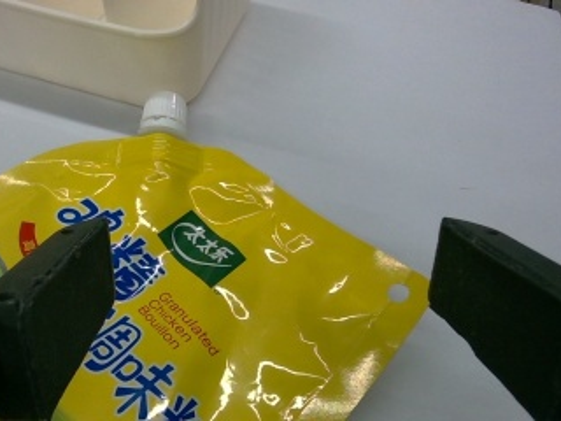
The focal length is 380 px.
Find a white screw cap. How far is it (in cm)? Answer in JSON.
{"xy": [163, 113], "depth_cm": 16.5}
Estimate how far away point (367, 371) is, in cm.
11.7
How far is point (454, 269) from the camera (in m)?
0.086
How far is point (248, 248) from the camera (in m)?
0.148
